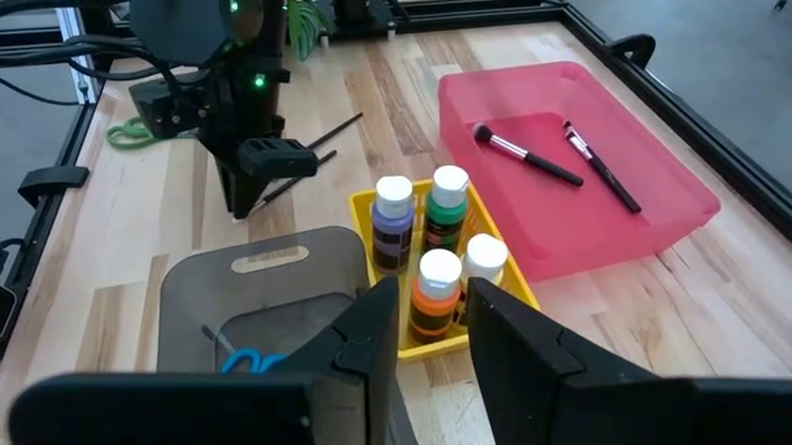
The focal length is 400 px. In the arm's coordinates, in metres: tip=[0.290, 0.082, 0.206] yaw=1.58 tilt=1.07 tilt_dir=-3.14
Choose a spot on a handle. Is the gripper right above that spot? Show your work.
Handle: pixel (537, 161)
Going straight down, the gripper lands: below the picture
Error right in the picture: about 0.152 m
Error up in the picture: about 0.297 m
Picture right, in the arm's axes = (cos(yaw), sin(yaw)) = (cos(1.58), sin(1.58)) = (-0.009, 1.000)
Picture up, in the arm's axes = (-sin(yaw), cos(yaw)) = (-1.000, -0.009)
Move = error right * picture right + error up * picture up = 0.152 * (-0.009, 1.000) + 0.297 * (-1.000, -0.009) = (-0.298, 0.149) m
New position = tip + move = (0.290, 0.082) + (-0.298, 0.149) = (-0.008, 0.231) m
Length of the move = sqrt((-0.298)^2 + 0.149^2) = 0.333 m
Lined up (within 0.02 m)? 0.333 >= 0.02, so no
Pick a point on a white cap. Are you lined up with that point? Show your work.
White cap: pixel (441, 265)
Going straight down, the gripper lands: below the picture
Error right in the picture: about 0.019 m
Error up in the picture: about 0.091 m
Picture right, in the arm's axes = (cos(yaw), sin(yaw)) = (cos(1.58), sin(1.58)) = (-0.009, 1.000)
Picture up, in the arm's axes = (-sin(yaw), cos(yaw)) = (-1.000, -0.009)
Move = error right * picture right + error up * picture up = 0.019 * (-0.009, 1.000) + 0.091 * (-1.000, -0.009) = (-0.091, 0.018) m
New position = tip + move = (0.290, 0.082) + (-0.091, 0.018) = (0.199, 0.100) m
Length of the move = sqrt((-0.091)^2 + 0.018^2) = 0.093 m
Lined up (within 0.02 m)? 0.093 >= 0.02, so no
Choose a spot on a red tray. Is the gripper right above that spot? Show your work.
Red tray: pixel (571, 229)
Going straight down, the gripper lands: below the picture
Error right in the picture: about 0.171 m
Error up in the picture: about 0.208 m
Picture right, in the arm's axes = (cos(yaw), sin(yaw)) = (cos(1.58), sin(1.58)) = (-0.009, 1.000)
Picture up, in the arm's axes = (-sin(yaw), cos(yaw)) = (-1.000, -0.009)
Move = error right * picture right + error up * picture up = 0.171 * (-0.009, 1.000) + 0.208 * (-1.000, -0.009) = (-0.210, 0.169) m
New position = tip + move = (0.290, 0.082) + (-0.210, 0.169) = (0.080, 0.251) m
Length of the move = sqrt((-0.210)^2 + 0.169^2) = 0.270 m
Lined up (within 0.02 m)? 0.270 >= 0.02, so no
